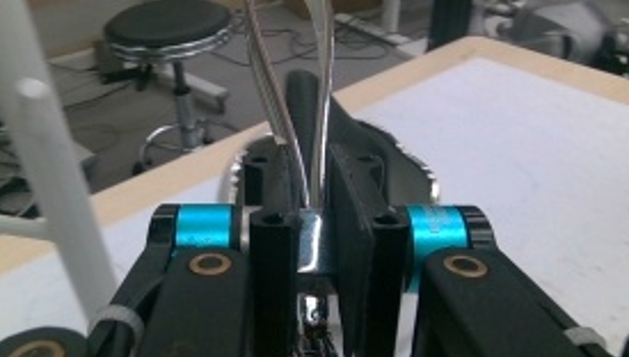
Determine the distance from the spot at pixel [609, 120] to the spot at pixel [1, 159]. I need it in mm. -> The distance is about 1688 millimeters.
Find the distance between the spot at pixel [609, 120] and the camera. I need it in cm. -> Somewhere near 55.2 centimeters.
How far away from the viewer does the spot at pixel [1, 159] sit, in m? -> The camera is 1.559 meters from the spot at pixel [1, 159].
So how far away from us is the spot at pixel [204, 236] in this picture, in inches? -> 3.4 inches or so.
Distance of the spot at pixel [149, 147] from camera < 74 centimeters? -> Nope
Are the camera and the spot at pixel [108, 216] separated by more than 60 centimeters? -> Nope
